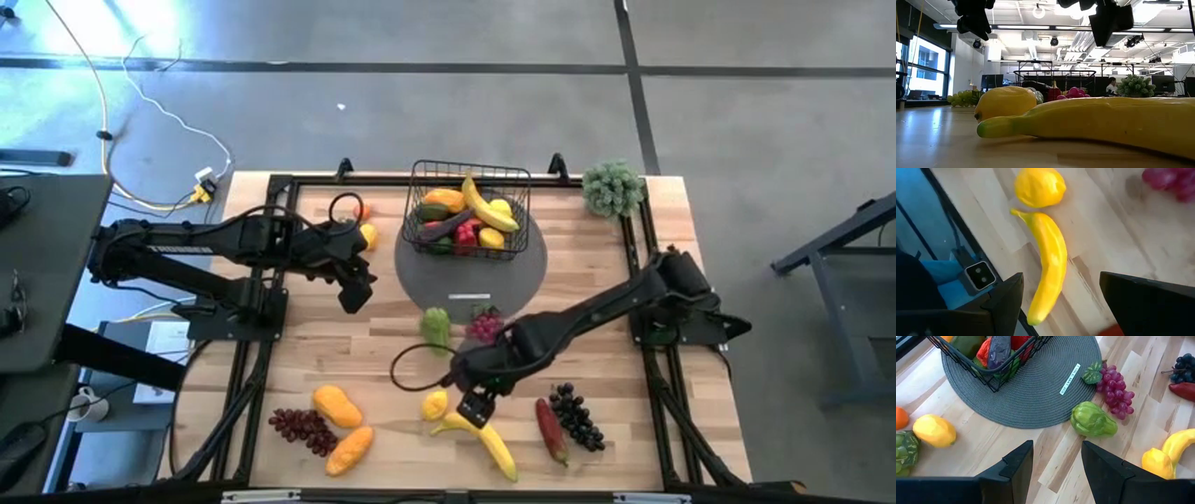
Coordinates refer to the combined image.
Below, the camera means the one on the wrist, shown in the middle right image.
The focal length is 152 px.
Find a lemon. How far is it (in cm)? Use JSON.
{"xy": [1038, 187], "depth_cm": 16.7}
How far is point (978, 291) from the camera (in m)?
0.240
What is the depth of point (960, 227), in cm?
28.7
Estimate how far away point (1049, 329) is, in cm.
27.3
